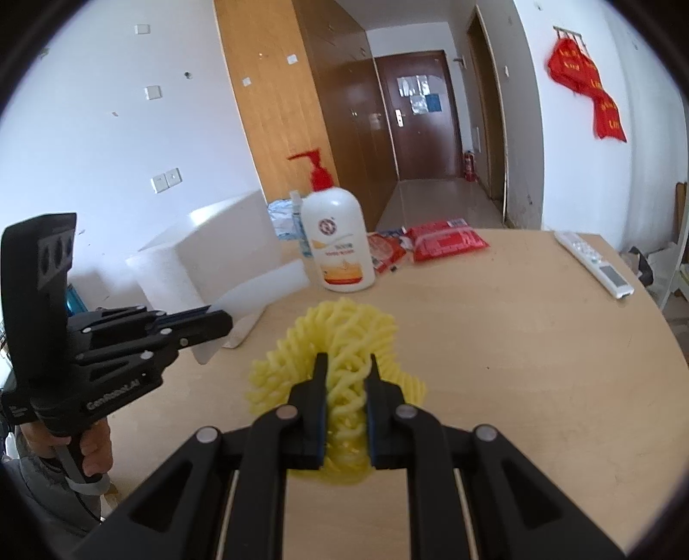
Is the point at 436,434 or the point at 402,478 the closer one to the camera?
the point at 436,434

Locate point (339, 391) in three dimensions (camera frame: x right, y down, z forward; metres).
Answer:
(-0.002, 0.034, 0.086)

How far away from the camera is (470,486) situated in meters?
0.053

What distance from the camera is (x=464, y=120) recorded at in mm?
2860

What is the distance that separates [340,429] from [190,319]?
12.2cm

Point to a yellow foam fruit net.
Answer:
(345, 336)

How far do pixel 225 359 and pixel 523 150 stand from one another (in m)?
1.935

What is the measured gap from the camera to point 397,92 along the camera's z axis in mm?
2895

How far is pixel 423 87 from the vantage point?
2.736 metres

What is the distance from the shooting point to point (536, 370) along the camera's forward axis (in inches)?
7.75

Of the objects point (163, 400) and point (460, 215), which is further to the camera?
point (460, 215)

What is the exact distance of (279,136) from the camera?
1.464 m

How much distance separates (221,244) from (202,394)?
184 millimetres

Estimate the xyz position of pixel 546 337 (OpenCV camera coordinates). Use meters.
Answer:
(0.218, 0.047, 0.222)

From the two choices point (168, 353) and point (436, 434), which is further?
point (168, 353)

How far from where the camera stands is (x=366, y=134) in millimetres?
2189

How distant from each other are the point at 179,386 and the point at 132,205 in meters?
1.063

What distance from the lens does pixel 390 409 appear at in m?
0.079
